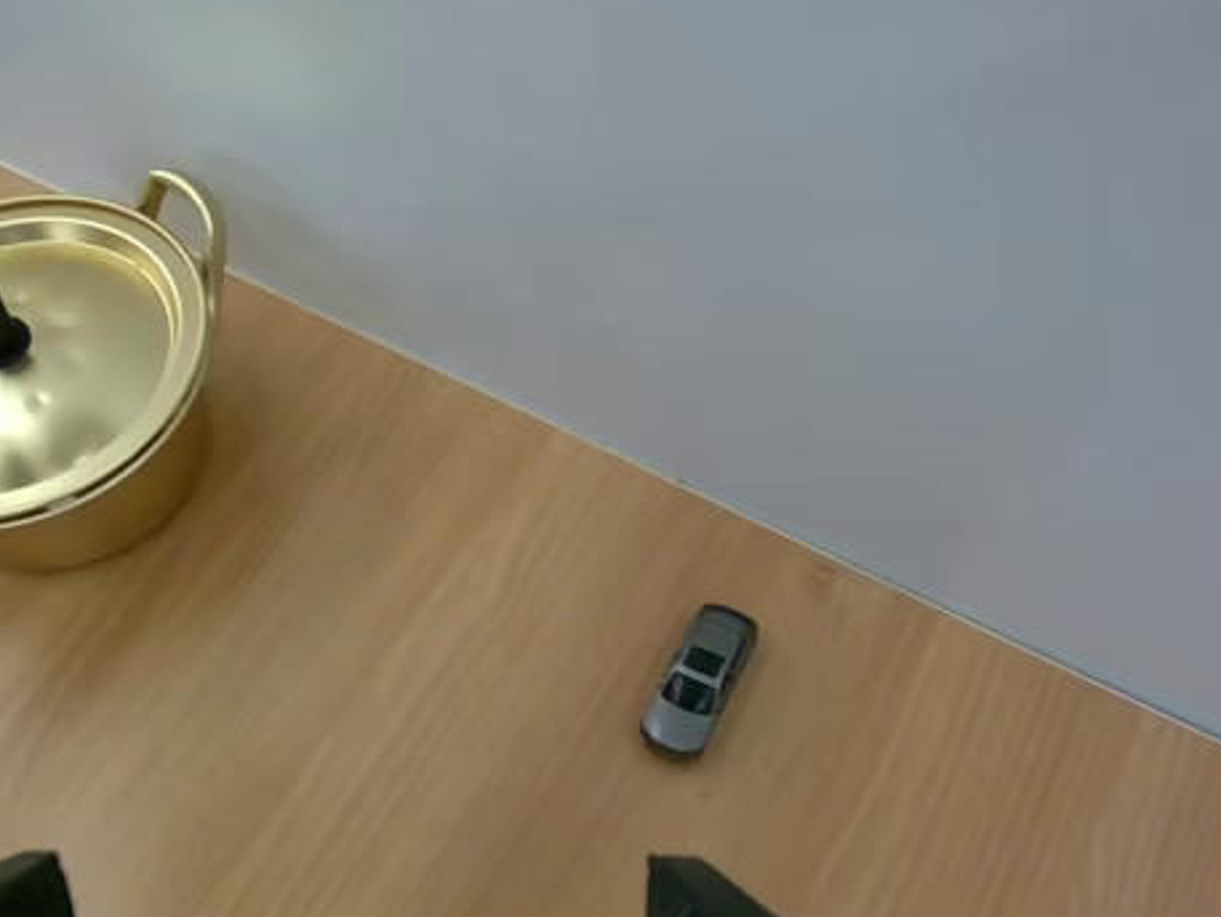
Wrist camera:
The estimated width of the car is 2.6 cm.
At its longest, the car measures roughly 6.3 cm.
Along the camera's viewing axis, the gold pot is 40.3 cm out.
